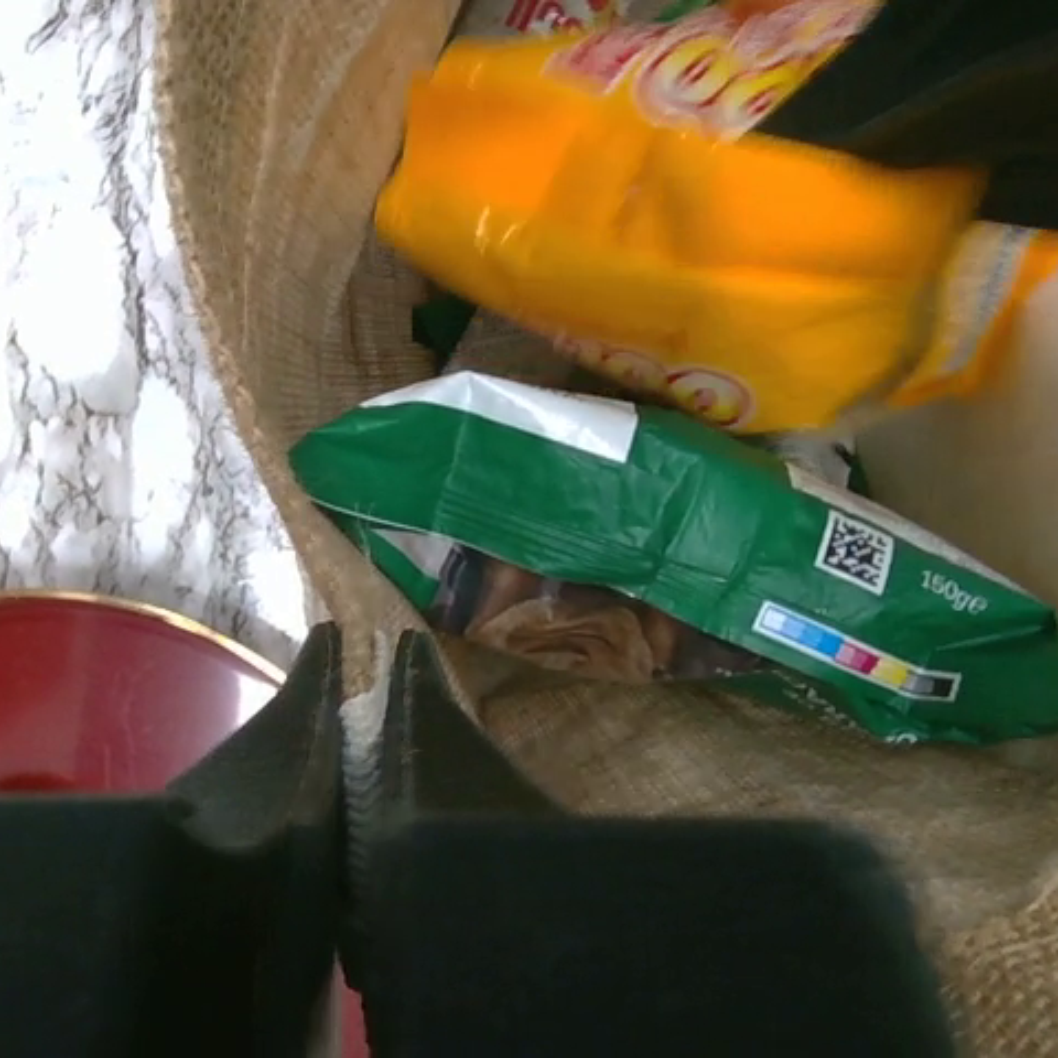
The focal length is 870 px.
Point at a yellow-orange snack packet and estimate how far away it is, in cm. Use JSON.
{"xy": [585, 186], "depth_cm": 18.1}
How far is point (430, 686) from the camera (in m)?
0.11
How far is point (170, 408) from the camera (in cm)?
33.8
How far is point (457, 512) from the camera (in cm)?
19.1
